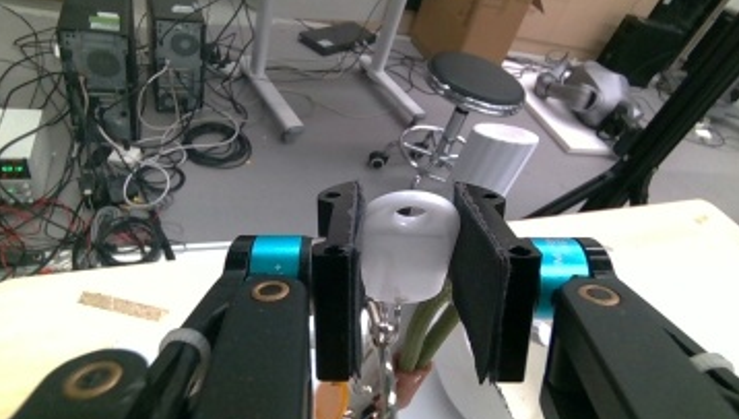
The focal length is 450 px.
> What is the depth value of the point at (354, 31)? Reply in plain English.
About 237 centimetres from the camera.
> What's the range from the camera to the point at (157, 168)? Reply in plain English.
Close to 129 centimetres.
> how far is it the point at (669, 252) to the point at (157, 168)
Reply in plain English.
I'd say 124 centimetres.
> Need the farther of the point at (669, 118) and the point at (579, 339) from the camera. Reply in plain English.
The point at (669, 118), I'd say.
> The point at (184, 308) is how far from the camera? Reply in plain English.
About 37 centimetres.
